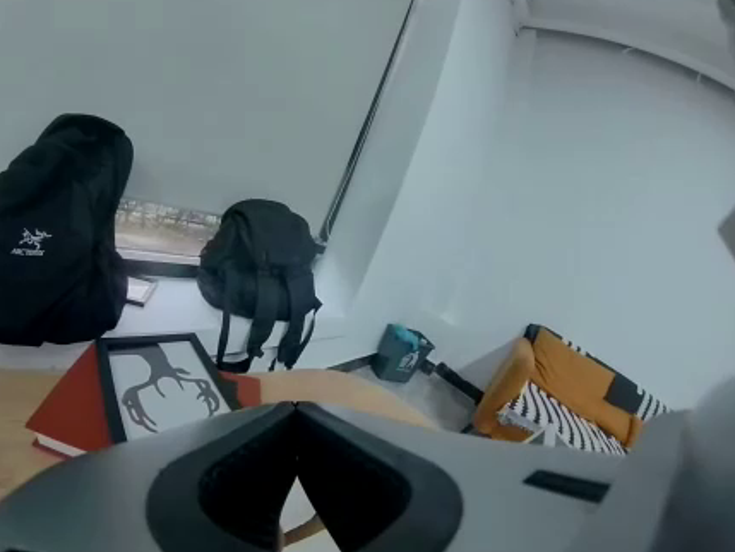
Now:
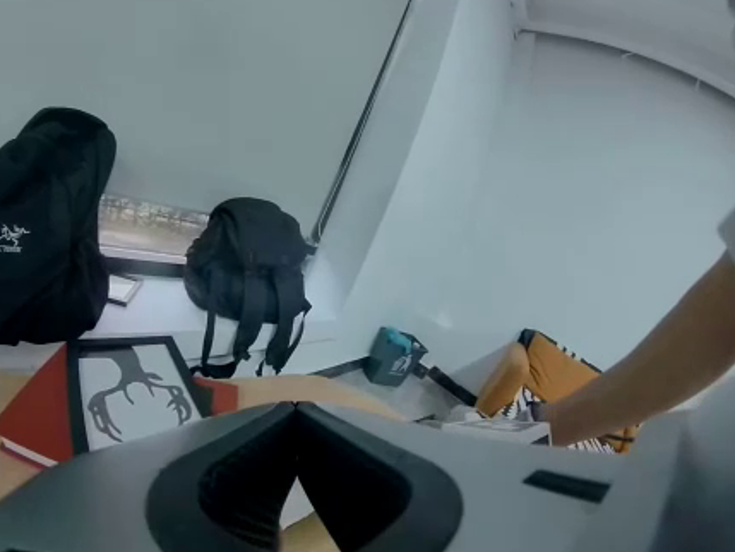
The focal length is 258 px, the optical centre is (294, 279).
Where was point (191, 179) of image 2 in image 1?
[203, 182]
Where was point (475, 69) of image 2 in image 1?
[477, 68]
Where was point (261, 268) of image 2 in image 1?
[273, 267]
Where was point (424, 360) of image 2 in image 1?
[431, 357]
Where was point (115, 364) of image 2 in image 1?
[144, 360]
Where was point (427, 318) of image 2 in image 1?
[433, 315]
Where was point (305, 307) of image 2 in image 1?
[316, 305]
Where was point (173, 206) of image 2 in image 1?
[180, 208]
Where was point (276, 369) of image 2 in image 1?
[287, 365]
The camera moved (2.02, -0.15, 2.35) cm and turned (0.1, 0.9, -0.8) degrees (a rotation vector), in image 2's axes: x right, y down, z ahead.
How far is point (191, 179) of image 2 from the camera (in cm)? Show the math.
Match in image 1: (203, 182)
Lens distortion: too large to triangulate
Depth ≈ 65.5 cm
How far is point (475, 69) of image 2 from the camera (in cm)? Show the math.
Match in image 1: (477, 68)
Lens distortion: too large to triangulate
Depth ≈ 88.8 cm
